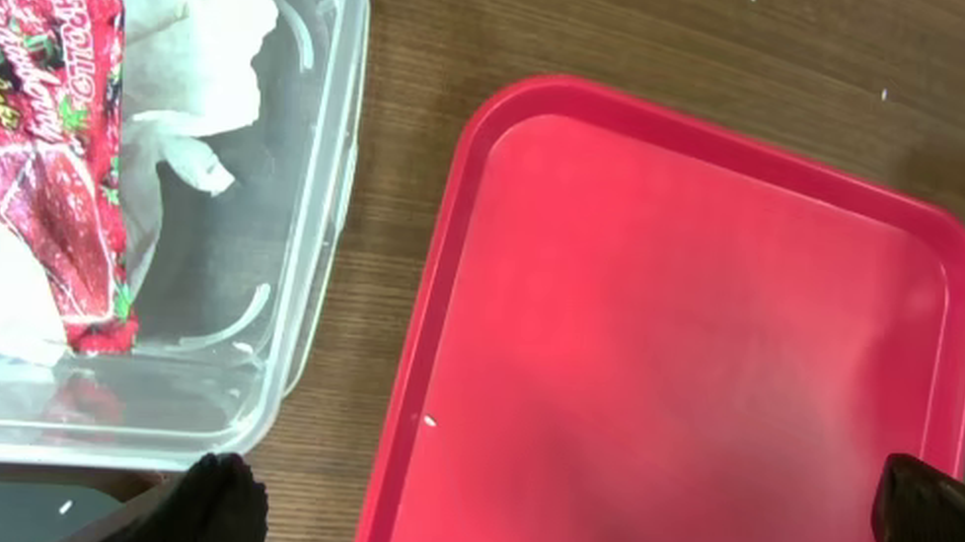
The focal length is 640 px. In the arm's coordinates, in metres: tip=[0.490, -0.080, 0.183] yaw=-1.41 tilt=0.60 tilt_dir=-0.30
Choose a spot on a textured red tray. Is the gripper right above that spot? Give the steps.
Textured red tray: pixel (693, 338)
Going straight down, the gripper lands at: (438, 369)
Gap right in the image ~ 0.122 m
Gap up in the image ~ 0.013 m
Image right, in the arm's axes = (cos(yaw), sin(yaw)) = (cos(-1.41), sin(-1.41)) = (0.160, -0.987)
Image up, in the arm's axes = (-sin(yaw), cos(yaw)) = (0.987, 0.160)
Move = gap right * image right + gap up * image up = 0.122 * (0.160, -0.987) + 0.013 * (0.987, 0.160) = (0.032, -0.118) m
Goal = tip + move = (0.490, -0.080) + (0.032, -0.118) = (0.522, -0.198) m
Distance to move = sqrt(0.032**2 + (-0.118)**2) = 0.122 m
Lined up (within 0.02 m)? 0.122 >= 0.02, so no
